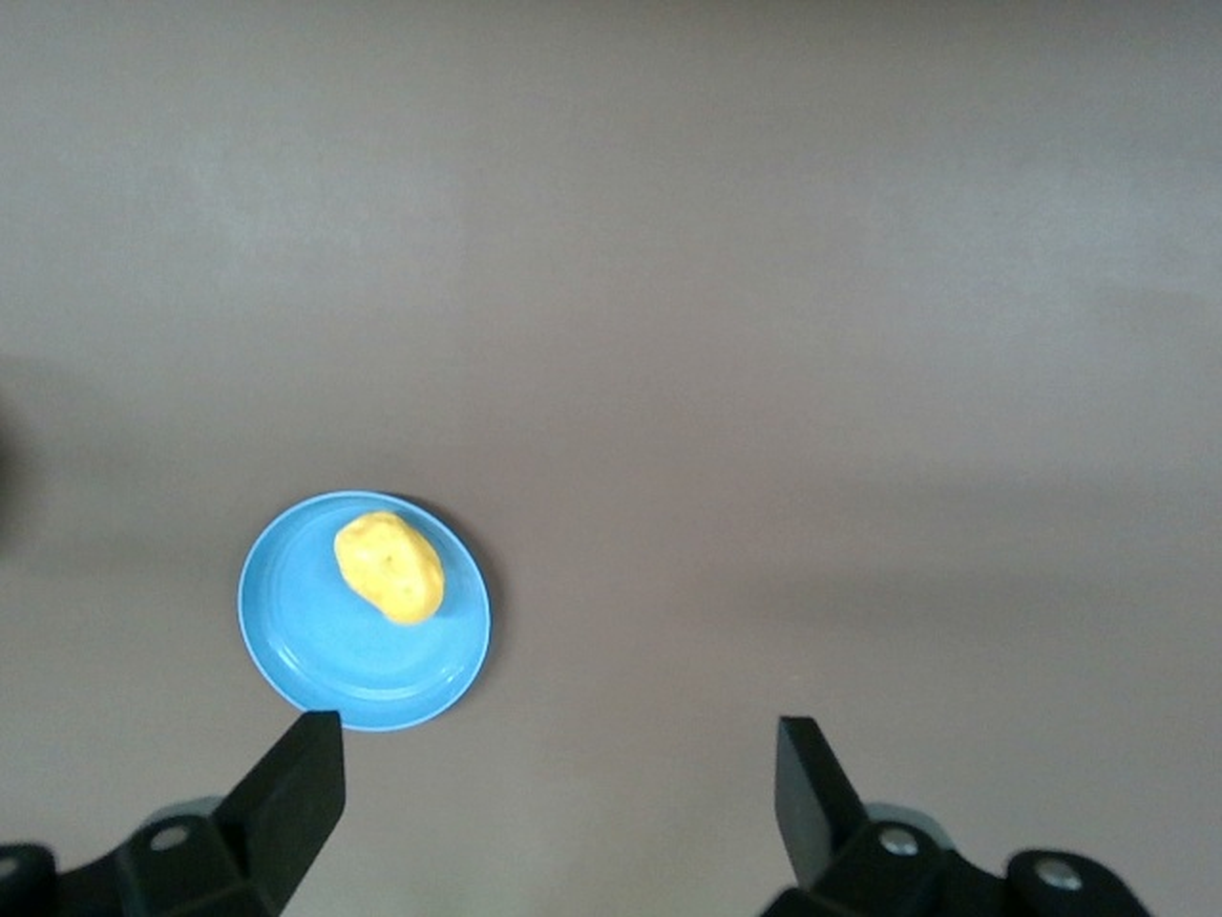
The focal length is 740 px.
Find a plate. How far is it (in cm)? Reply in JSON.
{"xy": [304, 631], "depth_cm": 59.2}
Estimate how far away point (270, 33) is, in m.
0.511
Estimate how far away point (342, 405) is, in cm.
56.3
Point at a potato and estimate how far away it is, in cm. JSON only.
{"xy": [388, 570], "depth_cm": 53.4}
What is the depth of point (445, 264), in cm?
54.0
